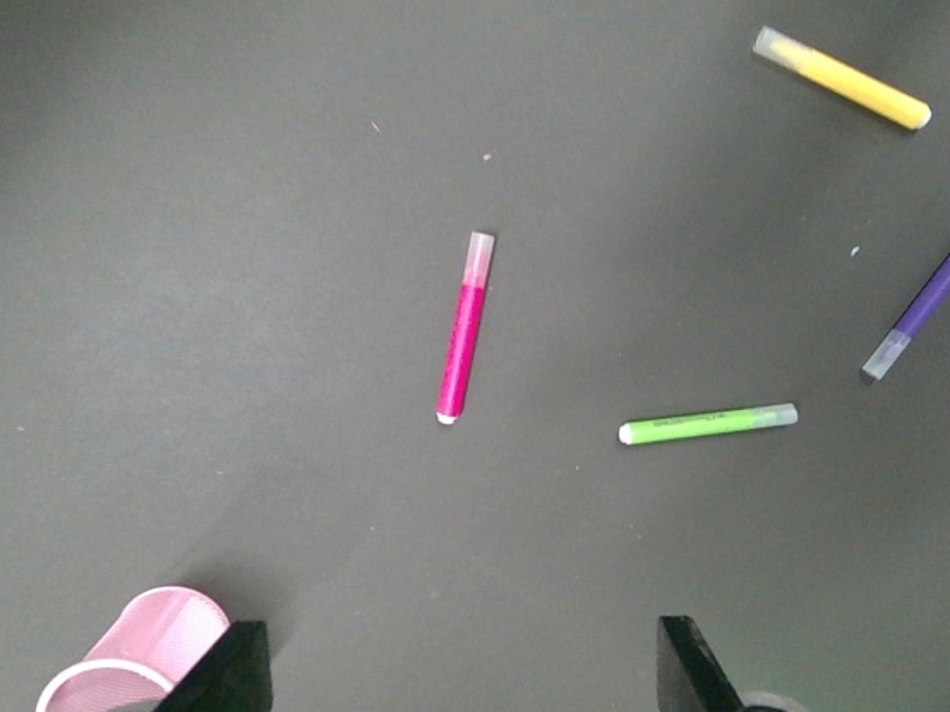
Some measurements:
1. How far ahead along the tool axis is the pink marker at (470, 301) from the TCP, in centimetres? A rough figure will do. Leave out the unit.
30
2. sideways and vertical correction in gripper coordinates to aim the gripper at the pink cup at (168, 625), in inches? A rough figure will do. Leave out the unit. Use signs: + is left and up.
(9, -4)
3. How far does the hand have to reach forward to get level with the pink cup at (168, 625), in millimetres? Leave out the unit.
281
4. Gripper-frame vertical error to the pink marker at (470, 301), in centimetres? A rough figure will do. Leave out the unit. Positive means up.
11
